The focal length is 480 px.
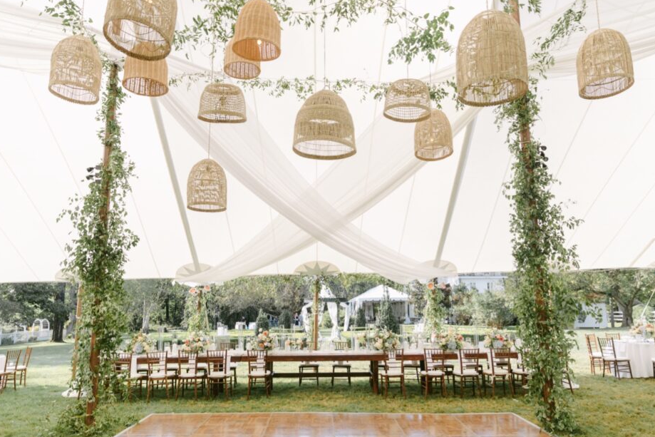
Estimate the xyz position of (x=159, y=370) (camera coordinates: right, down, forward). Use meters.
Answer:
(-2.78, 2.51, 7.78)

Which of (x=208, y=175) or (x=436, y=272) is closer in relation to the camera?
(x=208, y=175)

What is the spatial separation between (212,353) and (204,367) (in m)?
0.32

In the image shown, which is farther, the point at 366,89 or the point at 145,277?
the point at 145,277

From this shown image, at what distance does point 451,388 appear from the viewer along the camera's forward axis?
8.23 meters

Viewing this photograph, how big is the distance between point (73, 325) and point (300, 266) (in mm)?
18497

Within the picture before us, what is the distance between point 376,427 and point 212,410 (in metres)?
2.41

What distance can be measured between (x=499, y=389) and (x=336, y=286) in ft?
49.5

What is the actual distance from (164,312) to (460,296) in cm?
1485

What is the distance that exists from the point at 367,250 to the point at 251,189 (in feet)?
6.29

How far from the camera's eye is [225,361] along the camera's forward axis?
7.48m

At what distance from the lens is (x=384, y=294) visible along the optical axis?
18.1m

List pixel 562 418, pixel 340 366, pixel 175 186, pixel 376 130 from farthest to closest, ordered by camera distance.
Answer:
1. pixel 340 366
2. pixel 175 186
3. pixel 376 130
4. pixel 562 418

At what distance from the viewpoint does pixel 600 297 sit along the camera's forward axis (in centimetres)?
2199

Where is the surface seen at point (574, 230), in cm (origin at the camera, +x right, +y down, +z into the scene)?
(438, 22, 849)

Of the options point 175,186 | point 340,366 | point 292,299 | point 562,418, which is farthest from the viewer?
point 292,299

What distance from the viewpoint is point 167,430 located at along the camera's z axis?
5.24 m

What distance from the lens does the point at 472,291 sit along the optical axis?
77.2 feet

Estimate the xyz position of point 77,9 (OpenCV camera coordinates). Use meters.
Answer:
(-2.38, -1.98, 4.54)

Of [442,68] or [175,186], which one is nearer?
[442,68]

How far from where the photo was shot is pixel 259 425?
5.47 meters

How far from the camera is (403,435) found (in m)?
4.96

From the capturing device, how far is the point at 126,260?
5227 mm
